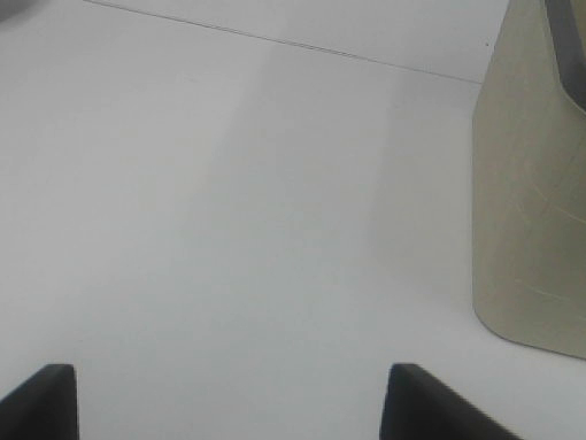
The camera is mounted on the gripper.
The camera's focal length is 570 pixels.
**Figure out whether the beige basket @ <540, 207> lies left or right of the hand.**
Right.

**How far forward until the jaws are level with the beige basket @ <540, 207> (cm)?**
Roughly 23.0 centimeters.

